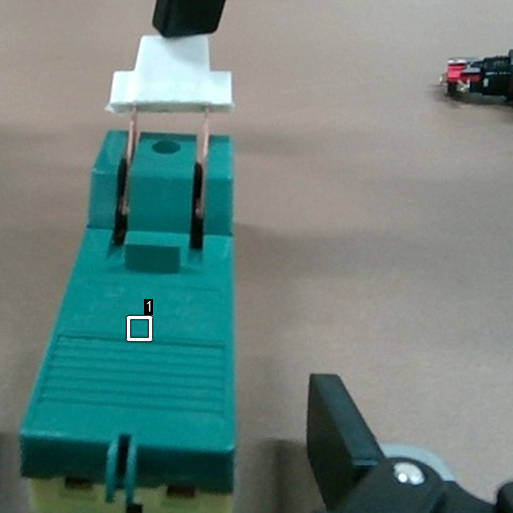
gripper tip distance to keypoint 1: 3.7 centimetres.
